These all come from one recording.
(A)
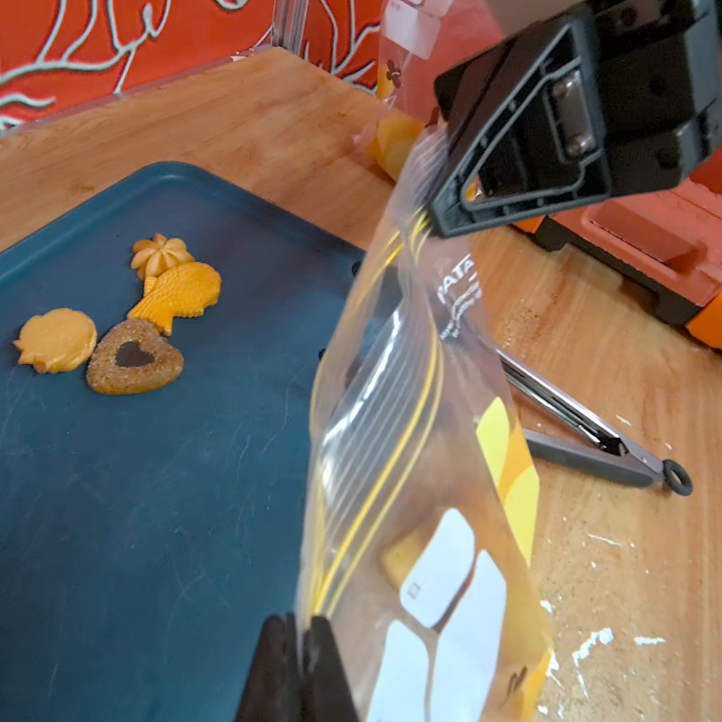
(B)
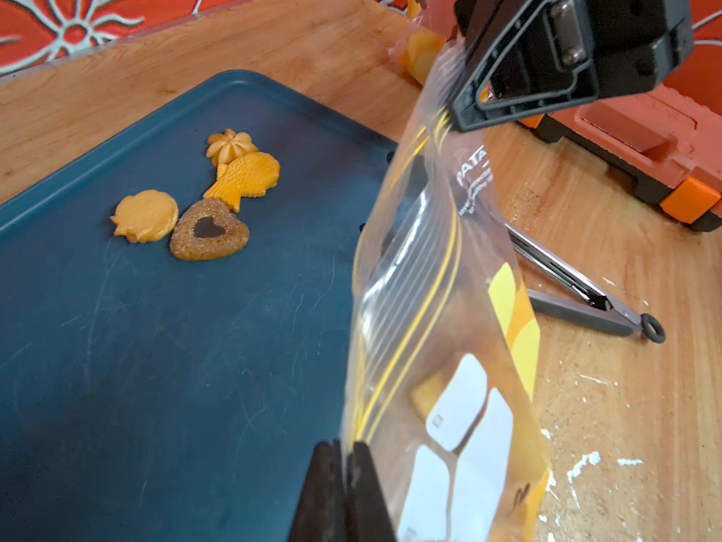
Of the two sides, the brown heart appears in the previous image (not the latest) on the left.
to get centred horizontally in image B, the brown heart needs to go right.
